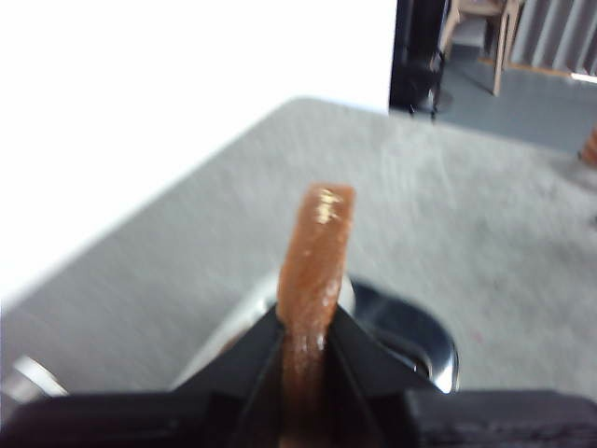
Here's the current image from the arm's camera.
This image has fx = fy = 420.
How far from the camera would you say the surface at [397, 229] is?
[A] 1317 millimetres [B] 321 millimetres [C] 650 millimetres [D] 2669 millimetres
C
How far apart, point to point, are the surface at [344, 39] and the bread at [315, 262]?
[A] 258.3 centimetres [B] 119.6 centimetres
B
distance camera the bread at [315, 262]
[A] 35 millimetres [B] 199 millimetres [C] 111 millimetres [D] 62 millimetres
C
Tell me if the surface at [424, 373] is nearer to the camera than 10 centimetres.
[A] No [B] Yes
A
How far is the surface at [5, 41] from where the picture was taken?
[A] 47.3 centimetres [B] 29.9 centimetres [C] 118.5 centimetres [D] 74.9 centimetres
A
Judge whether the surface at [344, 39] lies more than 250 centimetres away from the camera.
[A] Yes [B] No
B
